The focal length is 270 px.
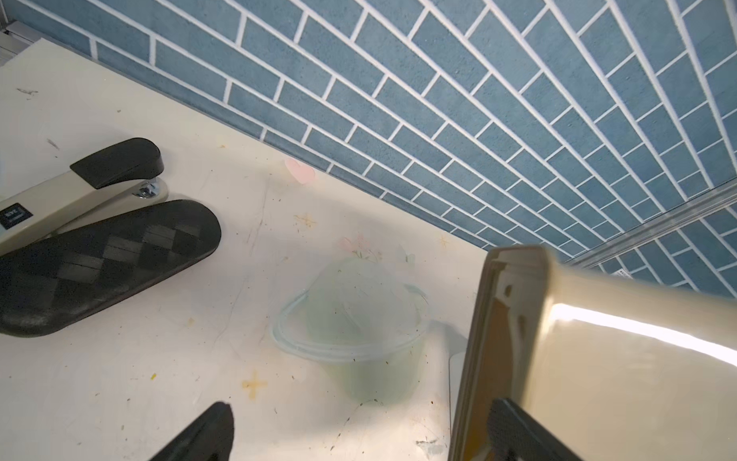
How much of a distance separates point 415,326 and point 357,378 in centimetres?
13.4

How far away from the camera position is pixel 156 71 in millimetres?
379

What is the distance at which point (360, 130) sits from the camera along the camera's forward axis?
462mm

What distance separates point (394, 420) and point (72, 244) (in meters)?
0.342

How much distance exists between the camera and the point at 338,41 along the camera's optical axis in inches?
14.68

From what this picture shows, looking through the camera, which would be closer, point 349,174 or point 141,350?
point 141,350

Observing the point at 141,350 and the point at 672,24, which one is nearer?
the point at 141,350

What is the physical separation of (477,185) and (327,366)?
0.448 metres

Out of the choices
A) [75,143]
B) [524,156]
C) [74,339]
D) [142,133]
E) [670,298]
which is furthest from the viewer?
[524,156]

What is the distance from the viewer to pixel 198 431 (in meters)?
0.071

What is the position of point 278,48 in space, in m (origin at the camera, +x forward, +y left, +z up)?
(0.372, 0.120, 0.224)

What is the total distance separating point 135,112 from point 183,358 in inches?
11.36

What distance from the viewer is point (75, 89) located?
0.305 meters

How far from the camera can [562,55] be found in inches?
15.91

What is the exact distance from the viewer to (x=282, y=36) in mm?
364

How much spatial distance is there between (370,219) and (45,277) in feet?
1.257

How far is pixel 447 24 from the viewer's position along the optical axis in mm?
369

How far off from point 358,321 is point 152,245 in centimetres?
23.7

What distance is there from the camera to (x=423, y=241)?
0.546m

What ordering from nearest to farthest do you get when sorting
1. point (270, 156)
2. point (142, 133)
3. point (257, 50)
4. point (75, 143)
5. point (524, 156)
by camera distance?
point (75, 143) < point (142, 133) < point (257, 50) < point (270, 156) < point (524, 156)

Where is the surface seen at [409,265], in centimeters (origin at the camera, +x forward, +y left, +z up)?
(47.7, -7.1, -6.2)

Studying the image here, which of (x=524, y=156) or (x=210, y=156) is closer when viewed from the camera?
(x=210, y=156)

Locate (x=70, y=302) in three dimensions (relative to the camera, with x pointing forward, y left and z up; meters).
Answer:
(0.180, 0.210, -0.047)
